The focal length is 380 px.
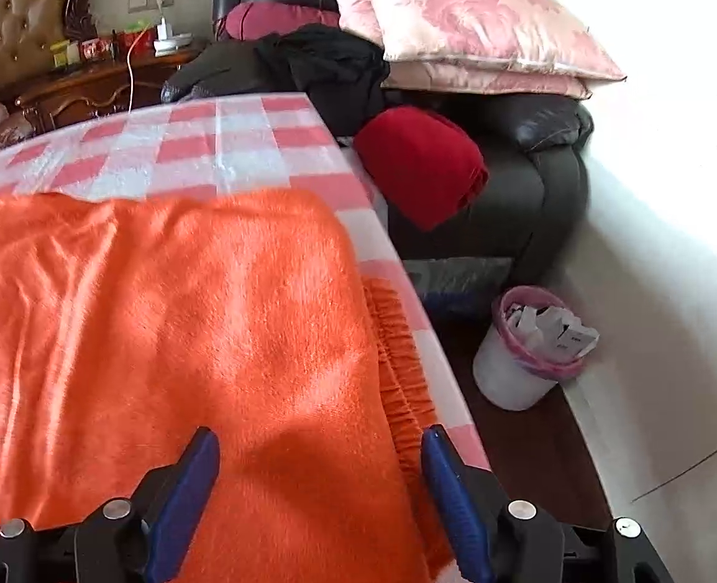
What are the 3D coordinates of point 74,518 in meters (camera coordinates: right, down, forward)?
(-0.097, 0.075, 0.088)

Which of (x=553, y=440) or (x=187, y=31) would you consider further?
(x=187, y=31)

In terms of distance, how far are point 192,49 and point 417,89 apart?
0.676 m

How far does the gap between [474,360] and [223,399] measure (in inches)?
34.08

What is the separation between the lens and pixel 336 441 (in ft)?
0.377

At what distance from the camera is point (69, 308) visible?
0.143 meters

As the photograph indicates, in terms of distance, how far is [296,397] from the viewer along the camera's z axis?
127 millimetres

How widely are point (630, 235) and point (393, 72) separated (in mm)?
581

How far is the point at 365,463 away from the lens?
110 mm

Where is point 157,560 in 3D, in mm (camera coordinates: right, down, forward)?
(-38, 51, 53)

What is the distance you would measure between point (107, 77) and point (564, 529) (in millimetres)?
1218

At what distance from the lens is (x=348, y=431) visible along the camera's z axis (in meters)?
0.117

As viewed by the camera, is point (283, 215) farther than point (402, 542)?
Yes

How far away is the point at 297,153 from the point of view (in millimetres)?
333

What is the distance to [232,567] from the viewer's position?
0.291 feet

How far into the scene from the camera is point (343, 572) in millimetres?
91

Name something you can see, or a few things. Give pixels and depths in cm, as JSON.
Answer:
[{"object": "gathered waistband", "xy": [402, 375], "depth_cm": 14.7}, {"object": "dark leather armchair", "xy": [524, 175], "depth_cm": 70.5}, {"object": "white waste bin", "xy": [524, 355], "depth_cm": 71.3}]

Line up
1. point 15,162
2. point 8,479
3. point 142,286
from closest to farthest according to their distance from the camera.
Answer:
point 8,479 < point 142,286 < point 15,162
